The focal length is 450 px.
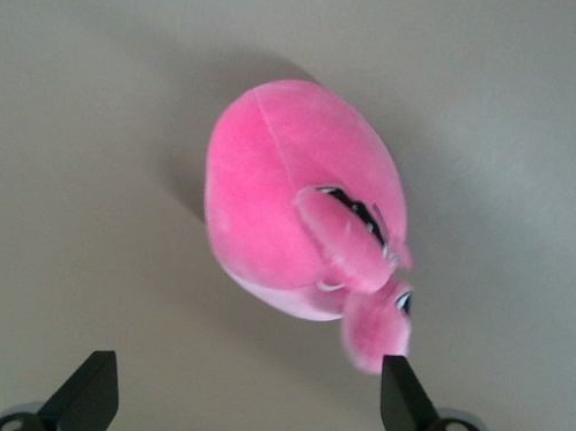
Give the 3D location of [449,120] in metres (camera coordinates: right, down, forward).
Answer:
(0.133, -0.078, 0.372)

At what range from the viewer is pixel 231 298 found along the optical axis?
1.456 feet

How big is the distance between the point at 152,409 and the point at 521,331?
0.41 m

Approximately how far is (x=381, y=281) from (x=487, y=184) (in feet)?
0.72

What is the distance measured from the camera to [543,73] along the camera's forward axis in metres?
0.36

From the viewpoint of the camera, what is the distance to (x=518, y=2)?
33.5 centimetres

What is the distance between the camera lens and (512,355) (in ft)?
1.55

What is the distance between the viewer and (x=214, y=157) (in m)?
0.30

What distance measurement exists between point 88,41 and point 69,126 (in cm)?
7.3

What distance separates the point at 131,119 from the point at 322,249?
234 millimetres

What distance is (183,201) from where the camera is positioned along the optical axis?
40.2 cm

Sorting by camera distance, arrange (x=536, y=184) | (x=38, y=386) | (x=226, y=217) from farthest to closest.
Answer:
1. (x=38, y=386)
2. (x=536, y=184)
3. (x=226, y=217)

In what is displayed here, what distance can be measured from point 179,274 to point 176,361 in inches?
4.29

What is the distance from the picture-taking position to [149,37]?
0.35m

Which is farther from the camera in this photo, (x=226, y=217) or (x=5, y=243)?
(x=5, y=243)

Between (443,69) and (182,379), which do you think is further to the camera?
(182,379)

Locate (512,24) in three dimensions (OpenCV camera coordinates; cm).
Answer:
(17.1, -14.5, 34.1)

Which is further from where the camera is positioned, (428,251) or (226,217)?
(428,251)

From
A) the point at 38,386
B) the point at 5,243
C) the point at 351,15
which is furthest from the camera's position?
the point at 38,386

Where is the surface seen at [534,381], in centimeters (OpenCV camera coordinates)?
(26.6, 17.9, 48.6)

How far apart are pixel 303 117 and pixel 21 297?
14.07 inches

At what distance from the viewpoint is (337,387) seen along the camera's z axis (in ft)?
1.61

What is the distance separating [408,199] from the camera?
401 millimetres
